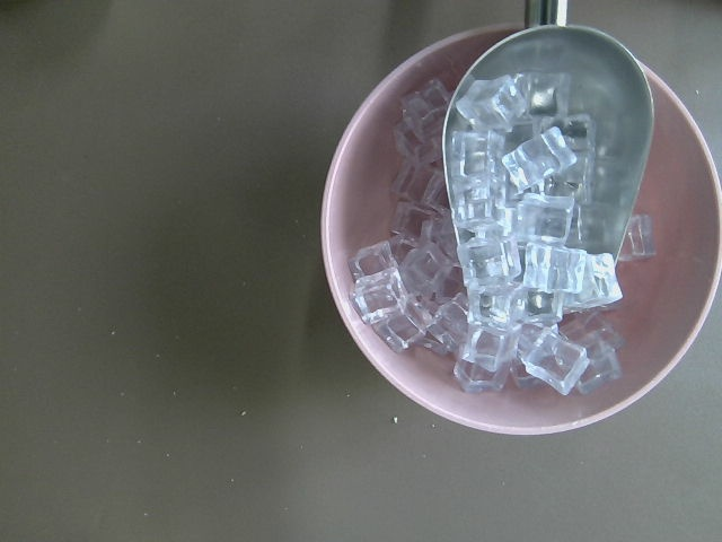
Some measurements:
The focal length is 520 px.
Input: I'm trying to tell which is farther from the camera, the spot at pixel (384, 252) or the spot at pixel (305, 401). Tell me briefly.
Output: The more distant is the spot at pixel (305, 401).
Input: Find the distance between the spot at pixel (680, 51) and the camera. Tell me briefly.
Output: Estimated at 14.2 inches.
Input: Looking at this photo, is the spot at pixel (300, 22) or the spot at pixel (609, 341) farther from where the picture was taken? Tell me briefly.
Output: It would be the spot at pixel (300, 22).
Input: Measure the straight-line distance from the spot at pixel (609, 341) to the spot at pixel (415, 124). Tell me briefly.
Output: ~6.2 inches
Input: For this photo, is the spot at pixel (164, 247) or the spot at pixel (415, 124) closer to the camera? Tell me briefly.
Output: The spot at pixel (415, 124), by the look of it.
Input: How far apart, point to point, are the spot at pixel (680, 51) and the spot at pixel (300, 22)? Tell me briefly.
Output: About 10.3 inches, straight-line.
